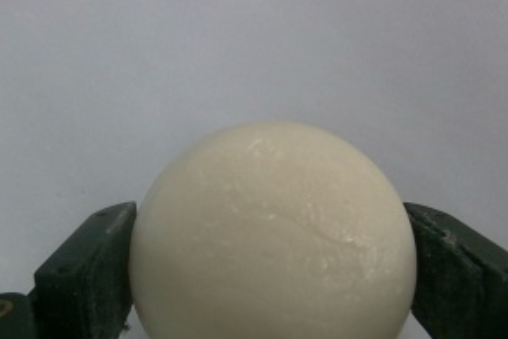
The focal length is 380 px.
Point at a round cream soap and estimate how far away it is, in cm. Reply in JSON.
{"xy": [273, 246], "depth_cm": 7.3}
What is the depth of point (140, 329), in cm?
13.2
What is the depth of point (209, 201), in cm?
7.5
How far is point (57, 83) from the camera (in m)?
0.142
